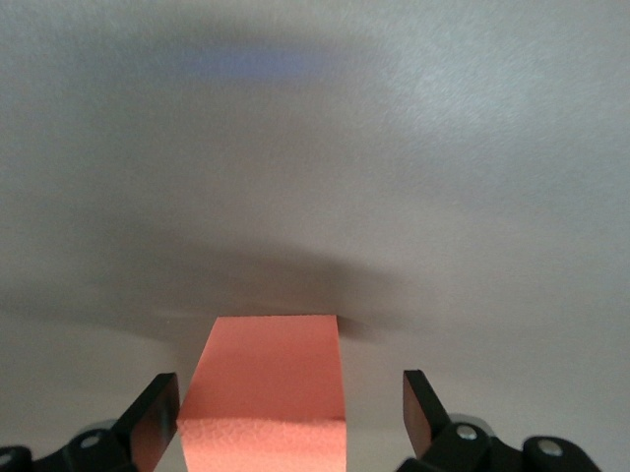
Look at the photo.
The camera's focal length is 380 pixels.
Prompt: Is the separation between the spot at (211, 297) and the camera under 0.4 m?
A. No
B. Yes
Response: B.

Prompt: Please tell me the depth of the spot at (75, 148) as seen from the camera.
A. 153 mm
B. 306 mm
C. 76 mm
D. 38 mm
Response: A.

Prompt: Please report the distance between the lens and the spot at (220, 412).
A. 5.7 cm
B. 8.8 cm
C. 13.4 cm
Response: C.

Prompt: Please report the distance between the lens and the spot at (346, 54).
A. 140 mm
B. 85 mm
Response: A.

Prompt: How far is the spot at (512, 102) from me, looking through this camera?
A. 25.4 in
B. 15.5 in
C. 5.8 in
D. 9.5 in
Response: C.

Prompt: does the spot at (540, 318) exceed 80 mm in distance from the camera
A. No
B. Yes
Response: B.

